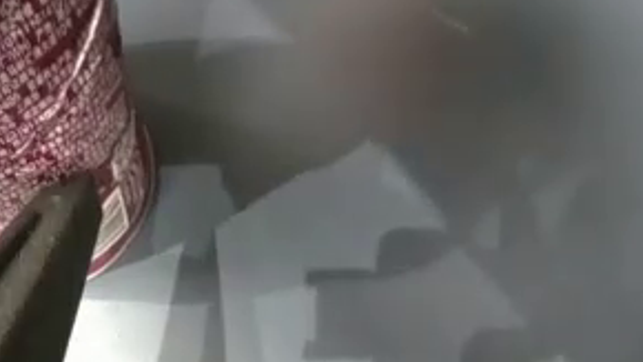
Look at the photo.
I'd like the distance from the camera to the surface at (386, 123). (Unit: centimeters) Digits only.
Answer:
22.9
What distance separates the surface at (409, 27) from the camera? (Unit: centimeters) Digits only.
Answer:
24.5
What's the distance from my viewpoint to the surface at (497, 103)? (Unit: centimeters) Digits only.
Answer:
24.1
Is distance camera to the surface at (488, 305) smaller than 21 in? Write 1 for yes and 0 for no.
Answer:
1
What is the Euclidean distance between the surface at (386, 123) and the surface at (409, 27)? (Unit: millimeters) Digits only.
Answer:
37
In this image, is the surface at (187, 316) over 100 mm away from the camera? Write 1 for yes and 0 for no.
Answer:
1
